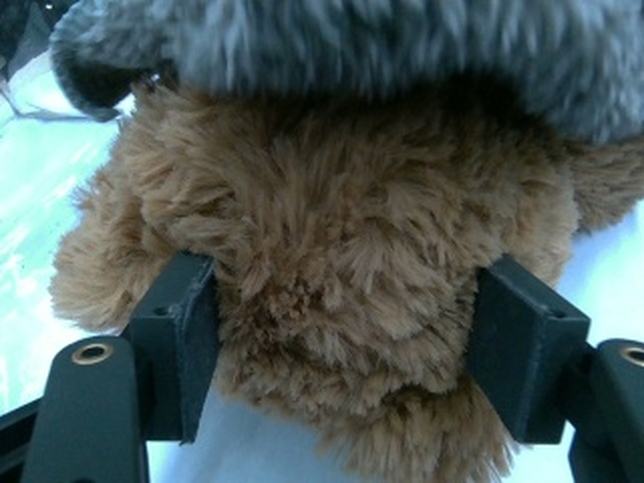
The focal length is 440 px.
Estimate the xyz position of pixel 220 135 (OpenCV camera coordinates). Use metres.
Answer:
(-0.020, -0.021, 0.086)

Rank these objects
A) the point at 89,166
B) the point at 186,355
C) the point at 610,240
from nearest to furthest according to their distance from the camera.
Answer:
the point at 186,355 → the point at 610,240 → the point at 89,166

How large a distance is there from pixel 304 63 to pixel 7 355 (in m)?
0.20

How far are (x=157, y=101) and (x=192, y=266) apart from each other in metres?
0.04

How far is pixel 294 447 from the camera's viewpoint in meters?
0.16

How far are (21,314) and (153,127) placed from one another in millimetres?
176

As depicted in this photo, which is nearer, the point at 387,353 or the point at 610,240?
the point at 387,353

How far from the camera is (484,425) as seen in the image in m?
0.10

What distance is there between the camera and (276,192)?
0.08 metres

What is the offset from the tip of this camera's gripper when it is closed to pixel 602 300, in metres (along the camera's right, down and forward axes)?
(0.112, 0.017, 0.071)

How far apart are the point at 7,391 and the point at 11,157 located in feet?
0.64

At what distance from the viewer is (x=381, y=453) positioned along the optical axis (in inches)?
3.82

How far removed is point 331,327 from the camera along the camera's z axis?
8.5 cm

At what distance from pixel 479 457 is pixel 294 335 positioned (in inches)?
1.99

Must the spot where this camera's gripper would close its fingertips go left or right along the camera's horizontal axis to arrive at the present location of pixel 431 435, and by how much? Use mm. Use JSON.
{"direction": "right", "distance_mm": 21}

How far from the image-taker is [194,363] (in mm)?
76

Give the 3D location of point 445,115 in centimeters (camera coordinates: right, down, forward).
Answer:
(2.4, -2.5, 8.7)

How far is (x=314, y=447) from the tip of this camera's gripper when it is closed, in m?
0.07

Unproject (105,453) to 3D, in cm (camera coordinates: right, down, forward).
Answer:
(-2.4, 2.4, 4.8)

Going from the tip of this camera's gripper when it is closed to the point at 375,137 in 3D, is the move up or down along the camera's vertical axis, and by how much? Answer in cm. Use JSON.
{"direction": "up", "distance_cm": 2.7}

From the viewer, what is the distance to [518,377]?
78 mm

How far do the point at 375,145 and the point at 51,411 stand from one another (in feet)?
0.22

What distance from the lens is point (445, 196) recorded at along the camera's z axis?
0.09 metres

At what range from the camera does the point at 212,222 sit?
8.4 cm

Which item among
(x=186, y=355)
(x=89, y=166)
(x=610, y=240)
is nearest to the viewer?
(x=186, y=355)

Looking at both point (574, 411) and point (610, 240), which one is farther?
point (610, 240)
